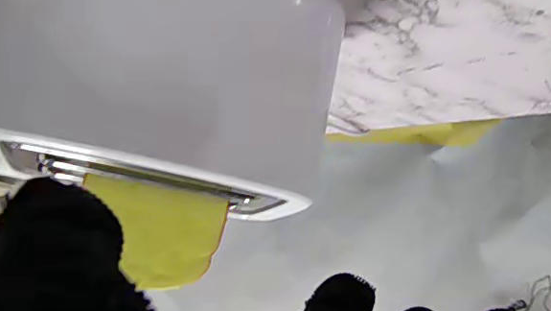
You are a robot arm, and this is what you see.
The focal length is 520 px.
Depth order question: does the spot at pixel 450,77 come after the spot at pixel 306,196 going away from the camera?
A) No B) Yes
B
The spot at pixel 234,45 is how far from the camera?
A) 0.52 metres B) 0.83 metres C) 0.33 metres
C
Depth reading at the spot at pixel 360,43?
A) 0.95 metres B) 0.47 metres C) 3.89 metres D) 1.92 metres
B
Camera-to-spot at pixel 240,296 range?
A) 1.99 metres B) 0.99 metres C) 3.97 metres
B
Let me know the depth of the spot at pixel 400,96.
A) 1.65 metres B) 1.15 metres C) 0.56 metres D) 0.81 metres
C
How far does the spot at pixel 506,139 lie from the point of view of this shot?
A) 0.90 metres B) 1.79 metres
A
